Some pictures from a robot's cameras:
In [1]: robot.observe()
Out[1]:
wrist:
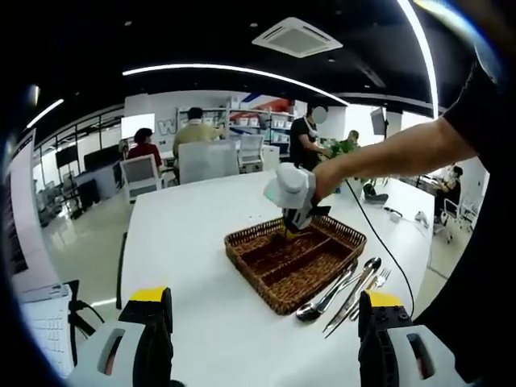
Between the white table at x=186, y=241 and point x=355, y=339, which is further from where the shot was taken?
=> white table at x=186, y=241
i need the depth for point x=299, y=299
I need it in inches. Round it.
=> 12
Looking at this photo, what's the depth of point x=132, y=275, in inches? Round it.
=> 13
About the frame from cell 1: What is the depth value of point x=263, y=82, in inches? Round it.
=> 158
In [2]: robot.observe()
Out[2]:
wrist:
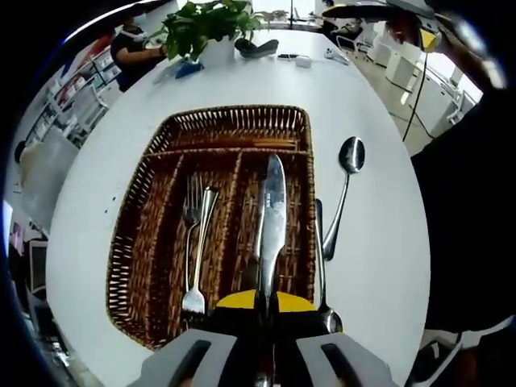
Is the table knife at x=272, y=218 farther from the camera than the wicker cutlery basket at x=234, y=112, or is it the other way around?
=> wicker cutlery basket
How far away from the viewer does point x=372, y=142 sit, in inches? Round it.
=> 10
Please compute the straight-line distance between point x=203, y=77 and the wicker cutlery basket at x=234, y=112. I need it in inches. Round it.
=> 14
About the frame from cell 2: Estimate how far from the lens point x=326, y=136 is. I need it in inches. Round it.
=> 10
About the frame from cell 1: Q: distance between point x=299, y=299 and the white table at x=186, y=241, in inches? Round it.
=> 15
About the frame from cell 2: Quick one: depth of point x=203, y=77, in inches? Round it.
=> 16
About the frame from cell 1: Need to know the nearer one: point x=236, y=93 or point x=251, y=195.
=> point x=251, y=195
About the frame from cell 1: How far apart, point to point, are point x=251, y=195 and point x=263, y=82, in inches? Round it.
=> 190
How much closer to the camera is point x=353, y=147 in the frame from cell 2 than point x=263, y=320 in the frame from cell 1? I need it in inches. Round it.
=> 2
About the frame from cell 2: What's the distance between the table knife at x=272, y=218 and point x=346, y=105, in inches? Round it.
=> 14
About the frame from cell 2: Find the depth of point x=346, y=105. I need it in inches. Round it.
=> 12
